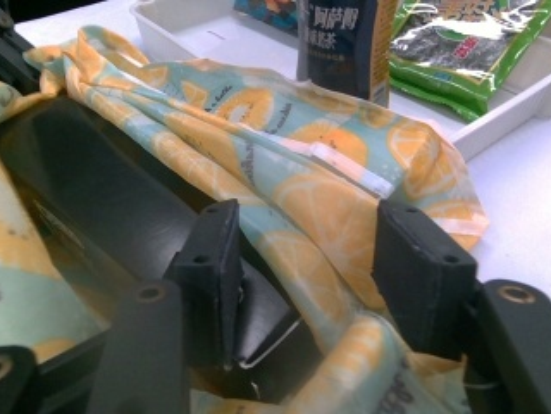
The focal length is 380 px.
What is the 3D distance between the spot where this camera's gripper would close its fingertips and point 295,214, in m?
0.019

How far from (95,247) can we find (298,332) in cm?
8.2

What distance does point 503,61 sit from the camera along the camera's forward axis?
0.819 ft

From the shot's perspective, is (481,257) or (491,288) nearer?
(491,288)

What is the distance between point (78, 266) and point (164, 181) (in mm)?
67

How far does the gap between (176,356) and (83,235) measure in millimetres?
98

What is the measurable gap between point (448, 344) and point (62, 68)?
0.222m

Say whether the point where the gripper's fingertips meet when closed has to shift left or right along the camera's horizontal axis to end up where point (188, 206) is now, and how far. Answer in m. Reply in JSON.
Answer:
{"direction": "left", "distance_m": 0.039}

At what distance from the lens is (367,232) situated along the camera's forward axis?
108 millimetres

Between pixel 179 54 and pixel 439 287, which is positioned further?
pixel 179 54

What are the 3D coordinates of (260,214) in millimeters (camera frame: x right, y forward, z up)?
(-5, 119, -2)

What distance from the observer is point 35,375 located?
5.6cm

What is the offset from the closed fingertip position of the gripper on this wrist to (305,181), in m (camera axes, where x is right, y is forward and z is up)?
(0.002, 0.021, 0.015)

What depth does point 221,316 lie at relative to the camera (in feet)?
0.243

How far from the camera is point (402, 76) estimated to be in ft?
0.920

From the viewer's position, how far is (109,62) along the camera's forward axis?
0.654ft

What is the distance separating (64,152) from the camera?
0.539 ft

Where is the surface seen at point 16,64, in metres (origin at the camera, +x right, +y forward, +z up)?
(-0.142, 0.204, 0.078)

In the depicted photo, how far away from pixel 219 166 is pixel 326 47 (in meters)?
0.093

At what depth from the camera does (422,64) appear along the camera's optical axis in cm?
27.4

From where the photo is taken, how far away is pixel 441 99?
263mm

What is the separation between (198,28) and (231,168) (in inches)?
11.66

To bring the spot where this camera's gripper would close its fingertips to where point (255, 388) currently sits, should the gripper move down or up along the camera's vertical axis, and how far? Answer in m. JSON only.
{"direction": "down", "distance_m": 0.036}

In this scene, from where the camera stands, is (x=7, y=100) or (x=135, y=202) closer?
(x=135, y=202)

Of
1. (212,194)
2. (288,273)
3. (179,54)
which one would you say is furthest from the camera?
(179,54)

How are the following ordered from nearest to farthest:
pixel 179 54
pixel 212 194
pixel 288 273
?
1. pixel 288 273
2. pixel 212 194
3. pixel 179 54

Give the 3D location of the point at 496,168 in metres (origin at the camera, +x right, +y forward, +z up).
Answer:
(0.135, 0.227, 0.024)
